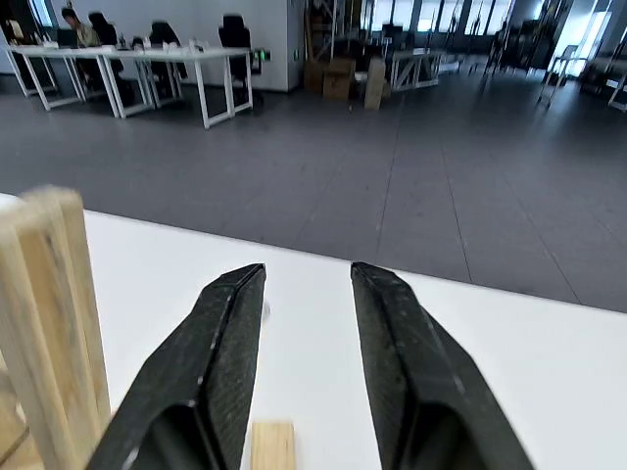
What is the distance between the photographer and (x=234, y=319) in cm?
6.7

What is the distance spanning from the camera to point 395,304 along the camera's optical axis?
2.65 inches

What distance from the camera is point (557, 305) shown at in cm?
38.0

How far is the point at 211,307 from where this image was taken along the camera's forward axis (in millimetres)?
67

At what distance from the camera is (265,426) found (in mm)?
254

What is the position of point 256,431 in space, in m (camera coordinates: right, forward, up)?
(-0.046, 0.248, -0.148)

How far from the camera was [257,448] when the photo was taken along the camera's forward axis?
0.774 feet

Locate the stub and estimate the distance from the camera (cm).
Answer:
[273, 446], 24.4 cm

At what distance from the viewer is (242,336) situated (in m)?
0.071

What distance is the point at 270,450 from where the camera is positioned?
9.40 inches

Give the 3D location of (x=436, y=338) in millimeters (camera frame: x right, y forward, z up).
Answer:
(25, 60, -17)
